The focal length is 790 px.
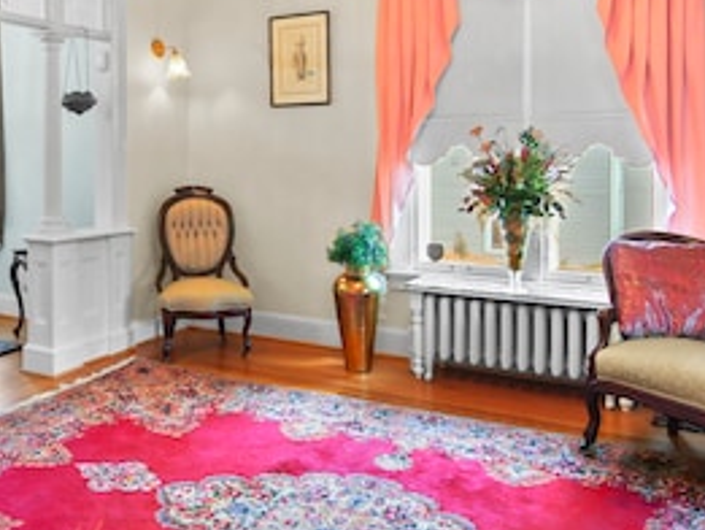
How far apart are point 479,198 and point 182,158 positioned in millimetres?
2443

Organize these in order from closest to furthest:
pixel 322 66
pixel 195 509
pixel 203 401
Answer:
pixel 195 509
pixel 203 401
pixel 322 66

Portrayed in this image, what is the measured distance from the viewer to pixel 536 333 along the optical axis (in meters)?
4.83

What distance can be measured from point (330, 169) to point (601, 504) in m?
2.99

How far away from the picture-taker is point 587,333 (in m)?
4.73

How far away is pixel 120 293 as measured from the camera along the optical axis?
548 cm

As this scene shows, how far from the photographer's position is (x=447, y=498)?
11.0ft

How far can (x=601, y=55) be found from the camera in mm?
4752

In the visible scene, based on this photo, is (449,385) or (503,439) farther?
(449,385)

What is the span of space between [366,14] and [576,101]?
1.53 meters

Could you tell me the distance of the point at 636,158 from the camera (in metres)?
4.76

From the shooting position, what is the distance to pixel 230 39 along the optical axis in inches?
231

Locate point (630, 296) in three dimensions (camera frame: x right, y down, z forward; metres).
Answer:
(1.36, 0.13, 4.19)

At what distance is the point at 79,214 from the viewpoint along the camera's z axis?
632cm

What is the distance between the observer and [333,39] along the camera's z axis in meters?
5.49

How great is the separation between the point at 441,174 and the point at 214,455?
261 centimetres

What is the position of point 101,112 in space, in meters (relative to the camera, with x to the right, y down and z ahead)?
(-1.79, -1.08, 5.34)

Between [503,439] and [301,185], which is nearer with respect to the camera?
[503,439]

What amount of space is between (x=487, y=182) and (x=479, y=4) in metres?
1.16

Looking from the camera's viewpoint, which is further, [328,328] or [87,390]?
[328,328]

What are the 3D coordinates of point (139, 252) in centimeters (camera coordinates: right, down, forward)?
(-158, -10, 568)

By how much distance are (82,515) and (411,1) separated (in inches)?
146

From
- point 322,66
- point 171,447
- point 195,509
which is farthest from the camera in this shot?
point 322,66
